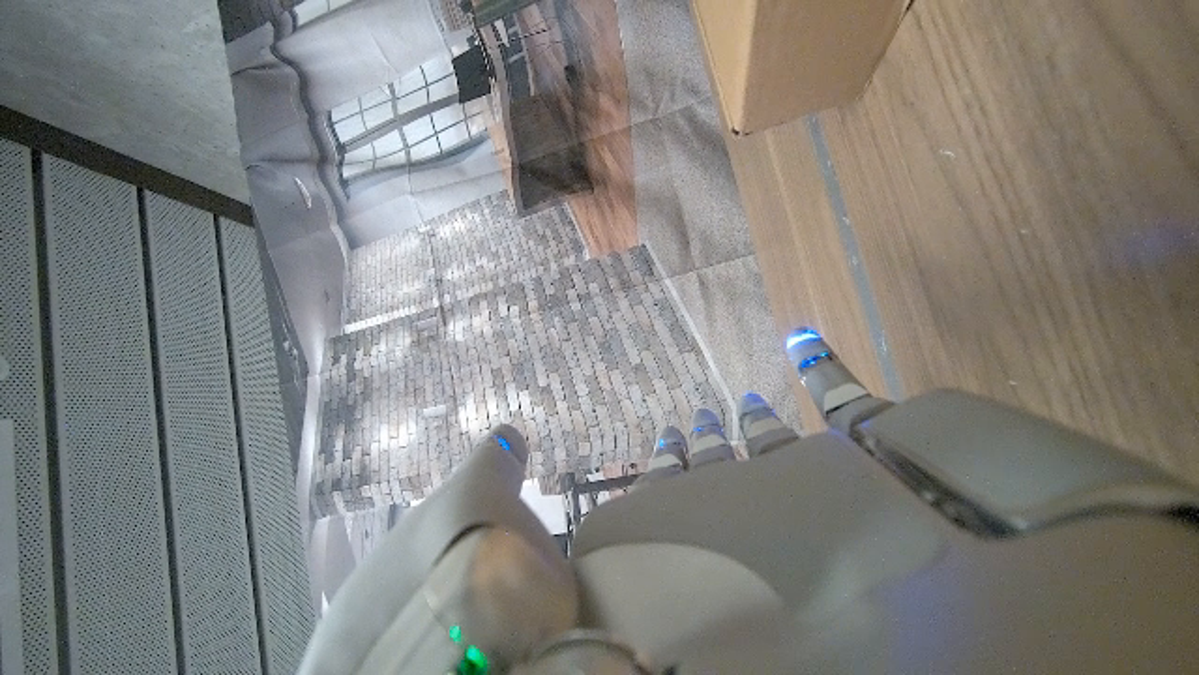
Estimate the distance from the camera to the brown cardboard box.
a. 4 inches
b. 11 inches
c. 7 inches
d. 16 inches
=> c.
